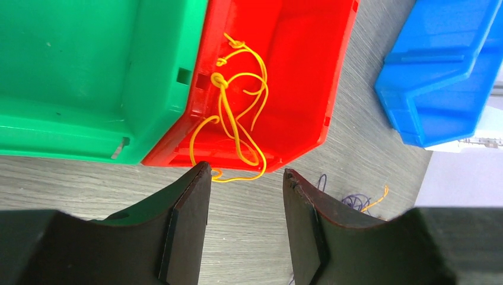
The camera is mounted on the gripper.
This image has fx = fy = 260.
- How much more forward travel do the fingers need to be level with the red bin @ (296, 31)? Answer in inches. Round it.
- 5 inches.
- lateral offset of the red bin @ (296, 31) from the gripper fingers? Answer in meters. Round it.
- 0.04 meters to the right.
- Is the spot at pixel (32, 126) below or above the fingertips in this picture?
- Above.
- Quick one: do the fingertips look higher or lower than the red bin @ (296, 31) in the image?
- Lower.
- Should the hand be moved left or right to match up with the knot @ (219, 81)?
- Left.
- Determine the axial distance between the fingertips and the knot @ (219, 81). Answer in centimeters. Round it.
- 2 centimeters.
